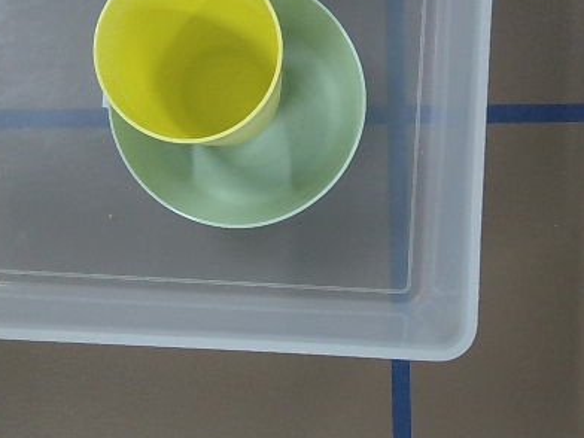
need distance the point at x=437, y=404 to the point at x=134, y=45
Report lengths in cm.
24 centimeters
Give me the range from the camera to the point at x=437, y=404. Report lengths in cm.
37 centimeters
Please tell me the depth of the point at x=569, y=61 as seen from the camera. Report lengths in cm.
36 centimeters
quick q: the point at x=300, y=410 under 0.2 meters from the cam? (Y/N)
N
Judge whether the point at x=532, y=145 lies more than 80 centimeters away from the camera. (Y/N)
N
